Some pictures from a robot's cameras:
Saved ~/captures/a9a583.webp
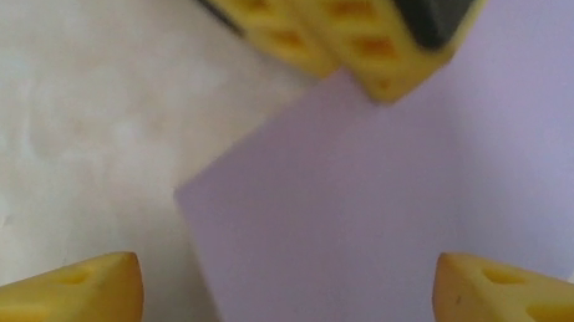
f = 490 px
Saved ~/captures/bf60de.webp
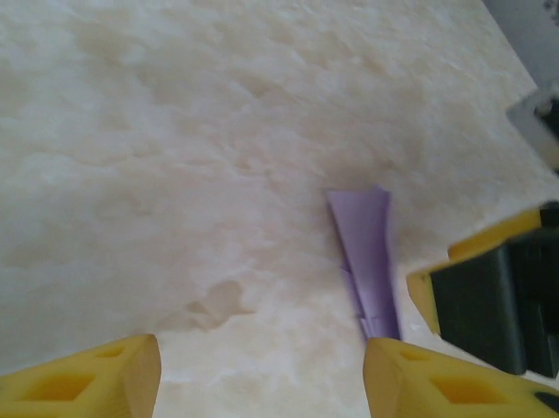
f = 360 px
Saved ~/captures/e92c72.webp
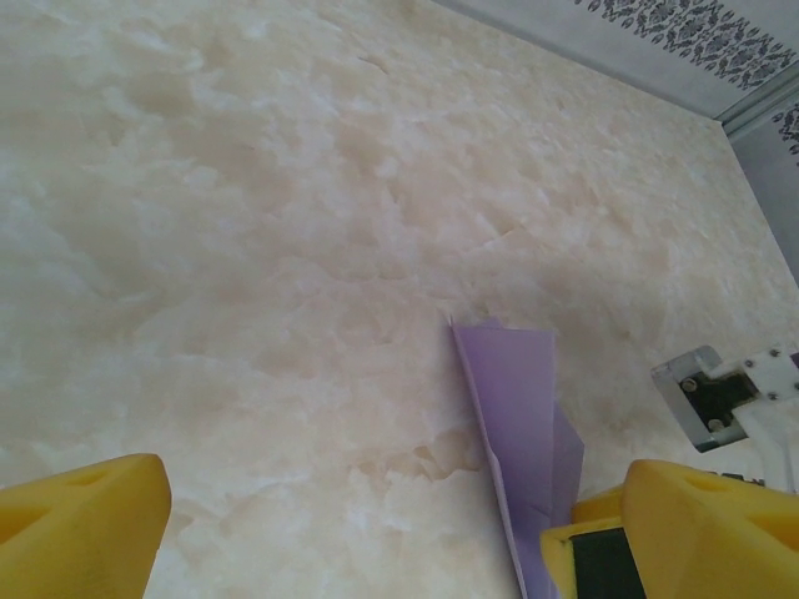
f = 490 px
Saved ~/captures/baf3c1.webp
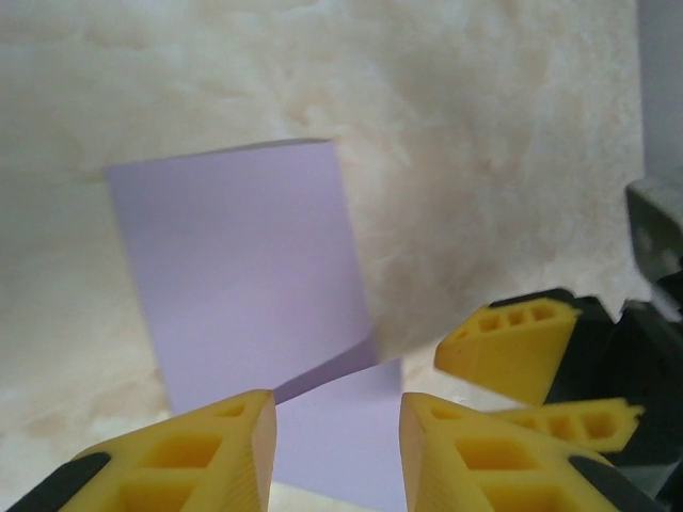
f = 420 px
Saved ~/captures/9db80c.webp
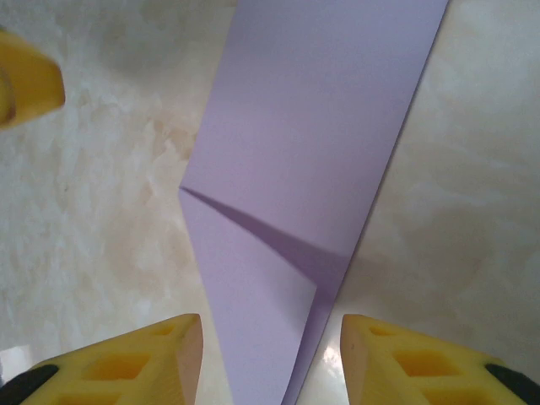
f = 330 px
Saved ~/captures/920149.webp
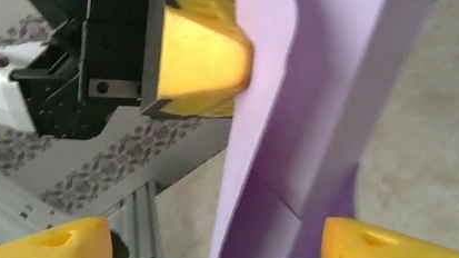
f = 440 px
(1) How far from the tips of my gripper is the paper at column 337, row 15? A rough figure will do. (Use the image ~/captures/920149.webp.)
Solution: Distance from the claw tips to the paper at column 337, row 15 is estimated at 6 cm.
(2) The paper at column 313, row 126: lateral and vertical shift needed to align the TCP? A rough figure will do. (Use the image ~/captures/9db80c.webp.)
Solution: The alignment correction needed for the paper at column 313, row 126 in the gripper frame is 2 cm to the right and 4 cm up.
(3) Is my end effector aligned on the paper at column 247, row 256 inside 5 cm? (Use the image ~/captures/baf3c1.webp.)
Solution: yep
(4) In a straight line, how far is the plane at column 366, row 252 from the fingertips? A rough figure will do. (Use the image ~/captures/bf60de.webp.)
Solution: Measured at the fingertips, my distance to the plane at column 366, row 252 is 22 cm.
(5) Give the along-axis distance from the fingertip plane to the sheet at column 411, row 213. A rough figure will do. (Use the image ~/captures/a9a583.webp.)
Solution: Measured along the approach axis, the fingertips are short of the sheet at column 411, row 213 by 4 cm.
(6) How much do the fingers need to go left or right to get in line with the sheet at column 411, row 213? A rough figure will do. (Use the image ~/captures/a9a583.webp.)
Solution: Taken left-right from the claw, the sheet at column 411, row 213 is located 4 cm to the right.
